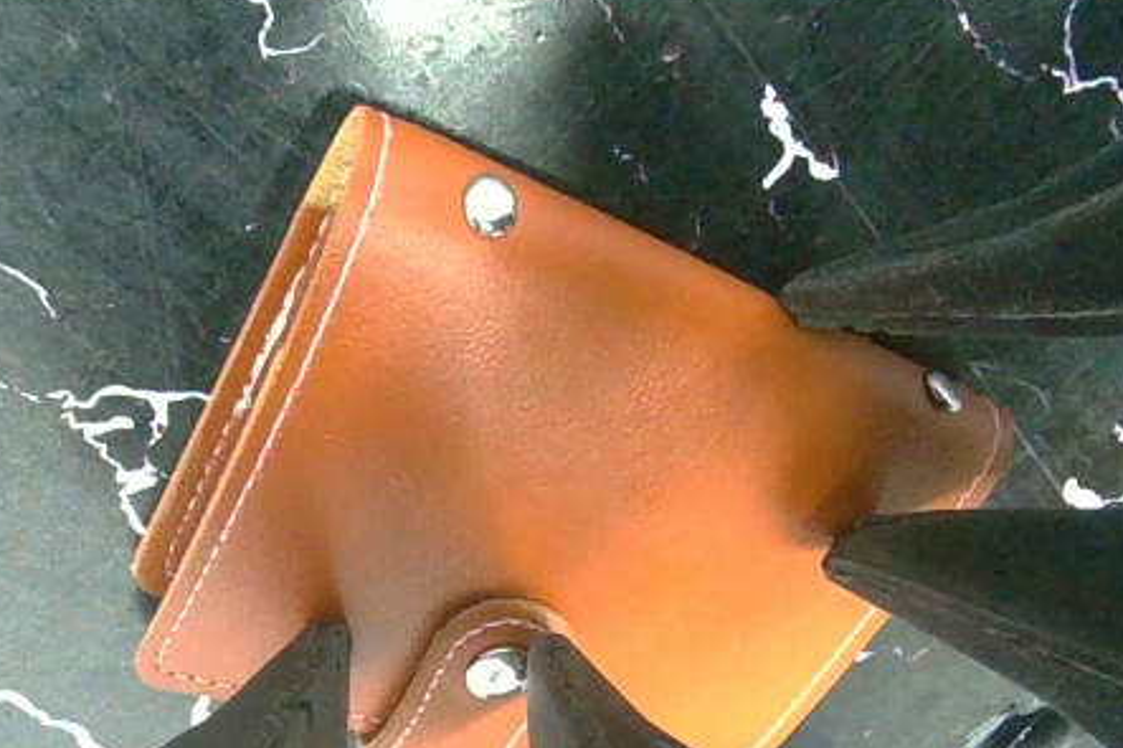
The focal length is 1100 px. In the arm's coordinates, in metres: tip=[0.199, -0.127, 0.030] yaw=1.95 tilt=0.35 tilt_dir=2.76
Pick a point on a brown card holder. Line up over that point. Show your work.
Brown card holder: at (536, 439)
Where the gripper would land: (429, 650)
Offset right in the picture: about 0.014 m
Offset up in the picture: about 0.031 m
Picture right, in the arm's axes = (cos(yaw), sin(yaw)) = (cos(1.95), sin(1.95)) = (-0.370, 0.929)
Picture up, in the arm's axes = (-sin(yaw), cos(yaw)) = (-0.929, -0.370)
Move = offset right * picture right + offset up * picture up = 0.014 * (-0.370, 0.929) + 0.031 * (-0.929, -0.370) = (-0.034, 0.002) m
Goal = tip + move = (0.199, -0.127) + (-0.034, 0.002) = (0.165, -0.125) m
Length of the move = sqrt((-0.034)^2 + 0.002^2) = 0.034 m
Lined up before the move (within 0.02 m)? 0.034 >= 0.02, so no
